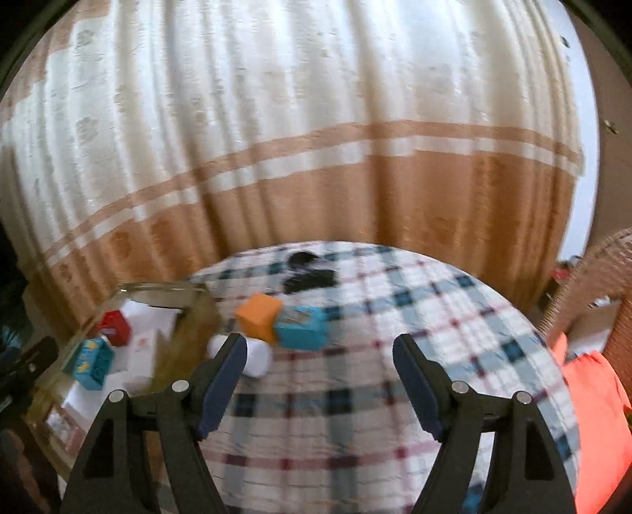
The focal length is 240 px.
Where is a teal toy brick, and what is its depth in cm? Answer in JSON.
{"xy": [299, 327], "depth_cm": 21.6}
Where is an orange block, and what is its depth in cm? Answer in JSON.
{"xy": [255, 314], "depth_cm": 22.8}
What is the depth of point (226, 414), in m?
0.177
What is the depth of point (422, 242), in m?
0.540
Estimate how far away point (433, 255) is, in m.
0.548
